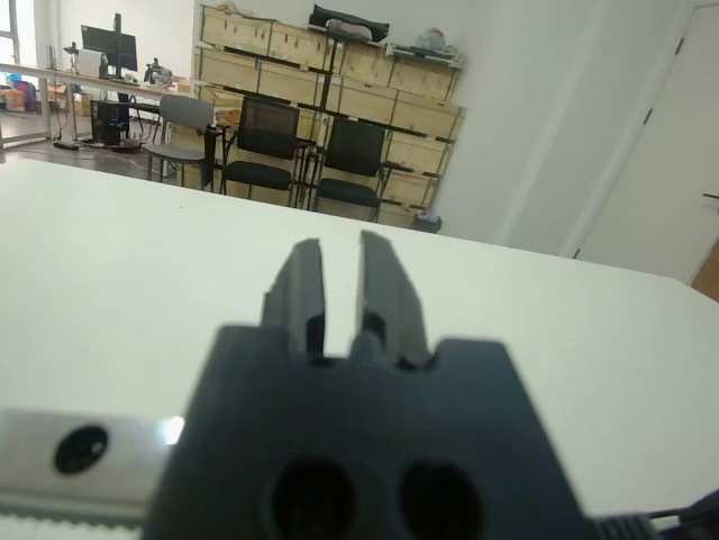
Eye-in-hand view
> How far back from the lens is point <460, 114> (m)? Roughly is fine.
Approximately 2.9 m.
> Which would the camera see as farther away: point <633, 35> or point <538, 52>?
That would be point <538, 52>.
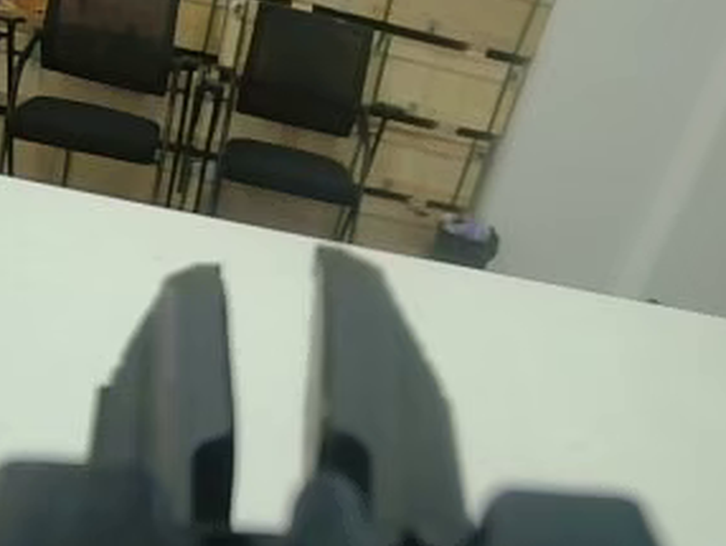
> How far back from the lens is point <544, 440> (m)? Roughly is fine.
Approximately 0.4 m.
